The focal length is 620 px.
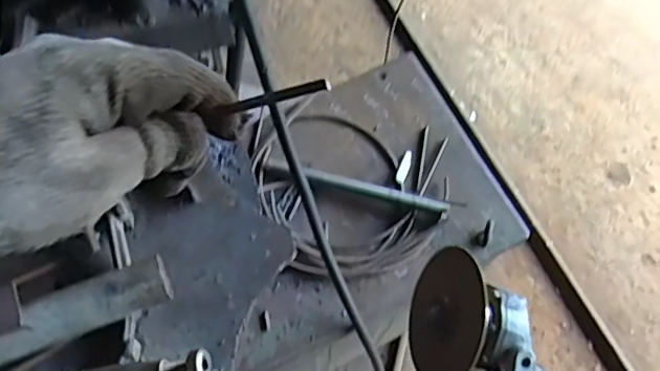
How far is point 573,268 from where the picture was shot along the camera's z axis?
1.354 metres

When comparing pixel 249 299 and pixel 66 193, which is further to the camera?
pixel 249 299

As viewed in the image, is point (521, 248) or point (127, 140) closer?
point (127, 140)

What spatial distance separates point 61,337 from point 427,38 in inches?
52.93

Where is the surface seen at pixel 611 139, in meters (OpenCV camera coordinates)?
(0.701, -0.114, 1.537)

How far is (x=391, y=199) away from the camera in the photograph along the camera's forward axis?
81.6 centimetres

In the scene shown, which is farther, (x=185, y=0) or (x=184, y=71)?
(x=185, y=0)

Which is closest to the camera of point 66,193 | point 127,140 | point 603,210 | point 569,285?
point 66,193

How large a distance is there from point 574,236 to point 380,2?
0.770 meters

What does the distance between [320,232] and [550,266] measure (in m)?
0.817

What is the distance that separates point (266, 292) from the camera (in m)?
0.772

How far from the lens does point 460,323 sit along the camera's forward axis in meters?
0.388

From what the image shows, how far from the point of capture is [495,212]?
0.810 meters

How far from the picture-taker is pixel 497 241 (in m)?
0.787

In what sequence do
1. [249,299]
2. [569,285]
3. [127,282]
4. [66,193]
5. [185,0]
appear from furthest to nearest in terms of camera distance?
1. [569,285]
2. [185,0]
3. [249,299]
4. [127,282]
5. [66,193]

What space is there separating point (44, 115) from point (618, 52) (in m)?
1.774

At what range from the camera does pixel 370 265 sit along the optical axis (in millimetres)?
791

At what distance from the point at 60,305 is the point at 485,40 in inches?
57.49

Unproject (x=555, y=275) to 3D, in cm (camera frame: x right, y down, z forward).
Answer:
(48.1, 19.1, 131.4)

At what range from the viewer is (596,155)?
1.503 meters

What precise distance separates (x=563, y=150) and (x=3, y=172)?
144.9cm

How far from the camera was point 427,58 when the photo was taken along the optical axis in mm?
1536

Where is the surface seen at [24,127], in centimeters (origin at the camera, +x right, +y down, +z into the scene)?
(-10.8, -2.1, 21.8)
